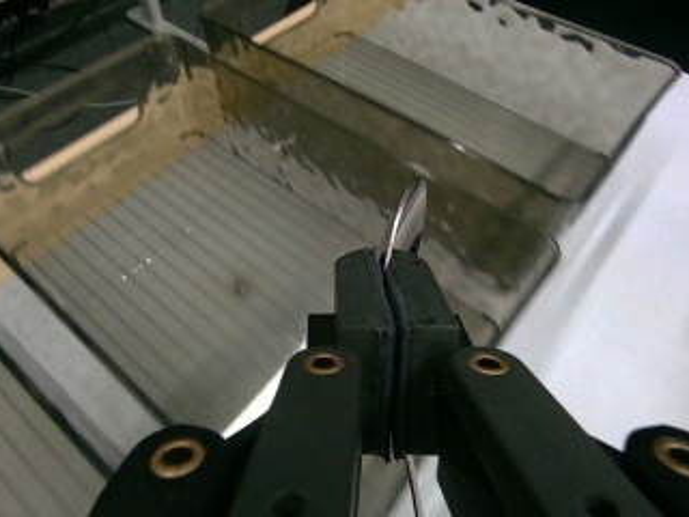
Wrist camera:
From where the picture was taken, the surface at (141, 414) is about 221mm away.
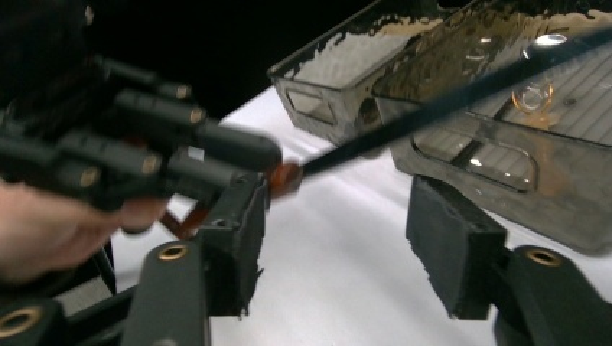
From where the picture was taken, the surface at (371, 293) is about 201mm away.
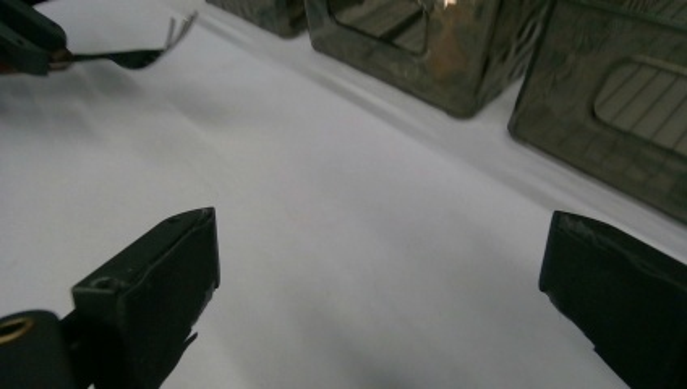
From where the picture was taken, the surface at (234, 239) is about 179mm away.
